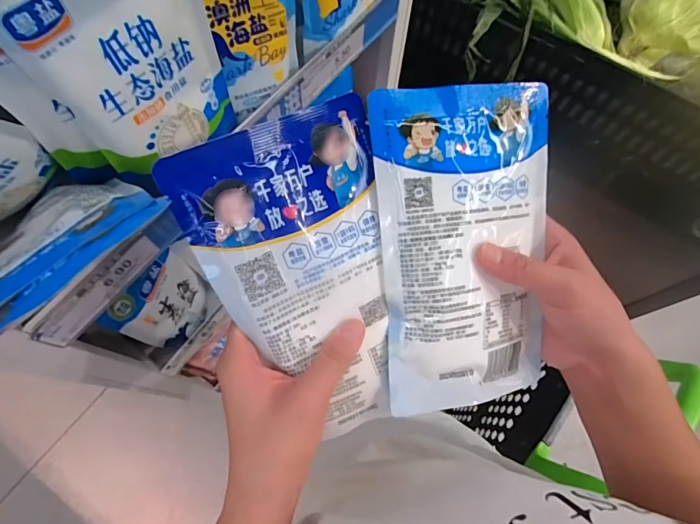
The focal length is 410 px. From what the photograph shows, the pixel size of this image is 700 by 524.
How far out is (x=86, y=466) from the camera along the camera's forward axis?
1196mm

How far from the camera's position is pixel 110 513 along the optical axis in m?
1.160

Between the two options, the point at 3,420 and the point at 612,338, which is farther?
the point at 3,420

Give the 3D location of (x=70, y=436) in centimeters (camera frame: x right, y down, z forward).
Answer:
(-83.2, 52.0, 122.5)

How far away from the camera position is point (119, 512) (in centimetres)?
117.0

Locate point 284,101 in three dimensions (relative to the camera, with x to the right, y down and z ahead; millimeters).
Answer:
(-59, -145, 370)

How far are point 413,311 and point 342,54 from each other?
0.284 m

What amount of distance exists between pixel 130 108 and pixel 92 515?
1.321 m

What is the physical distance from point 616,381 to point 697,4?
545mm

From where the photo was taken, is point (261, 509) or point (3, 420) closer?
point (261, 509)

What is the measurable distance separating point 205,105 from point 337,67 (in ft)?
0.497

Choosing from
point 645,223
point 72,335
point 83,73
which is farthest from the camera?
point 645,223

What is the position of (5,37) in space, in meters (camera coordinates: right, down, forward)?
(-0.172, -0.112, 0.205)

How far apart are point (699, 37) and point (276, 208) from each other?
66.5cm

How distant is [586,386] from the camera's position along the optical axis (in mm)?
269

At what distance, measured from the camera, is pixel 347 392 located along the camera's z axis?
0.827 feet

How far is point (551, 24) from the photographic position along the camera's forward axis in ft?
1.825

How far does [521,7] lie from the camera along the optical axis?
0.564m

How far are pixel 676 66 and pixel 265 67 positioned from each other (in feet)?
1.897

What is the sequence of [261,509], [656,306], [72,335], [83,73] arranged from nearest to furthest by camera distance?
[261,509]
[83,73]
[72,335]
[656,306]

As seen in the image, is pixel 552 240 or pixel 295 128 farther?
pixel 552 240

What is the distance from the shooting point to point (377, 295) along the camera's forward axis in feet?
0.808

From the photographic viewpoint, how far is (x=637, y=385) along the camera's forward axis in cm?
25.7
